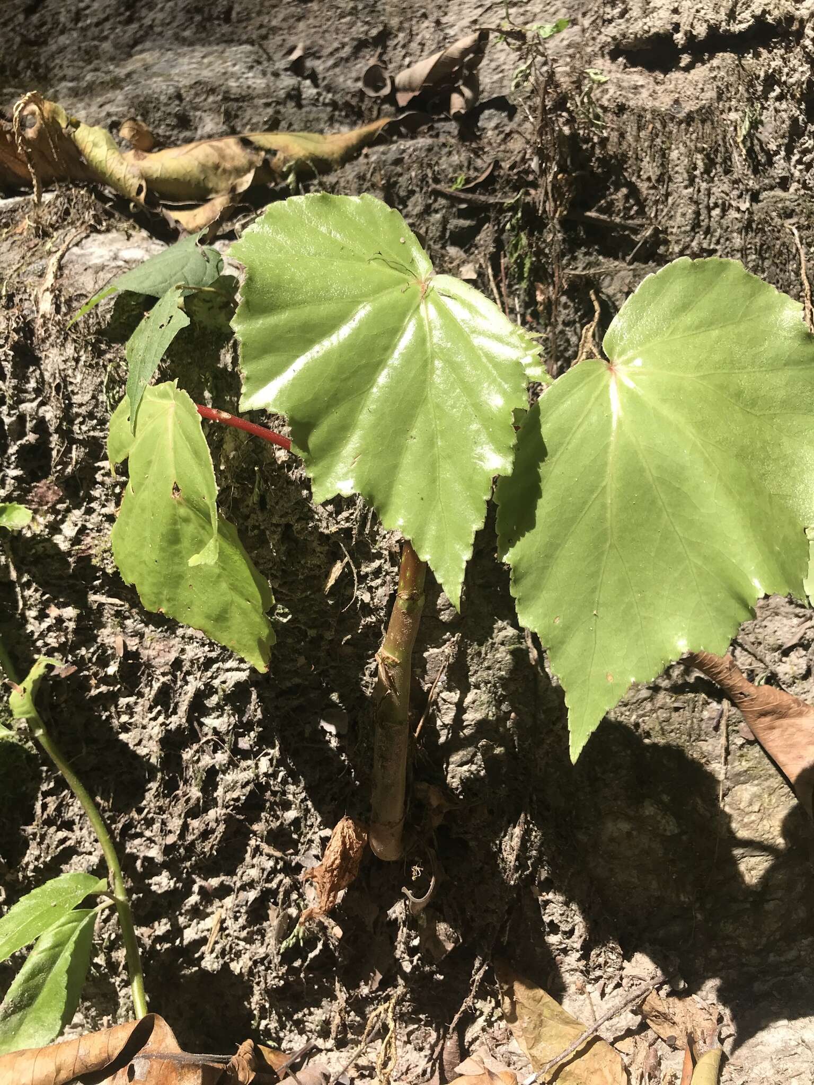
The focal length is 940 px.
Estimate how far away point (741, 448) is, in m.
0.215
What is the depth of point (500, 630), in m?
0.289
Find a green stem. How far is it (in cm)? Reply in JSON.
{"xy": [395, 710], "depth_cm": 26.0}
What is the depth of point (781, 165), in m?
0.300
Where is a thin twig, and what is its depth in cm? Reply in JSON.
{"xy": [597, 1026], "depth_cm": 27.8}
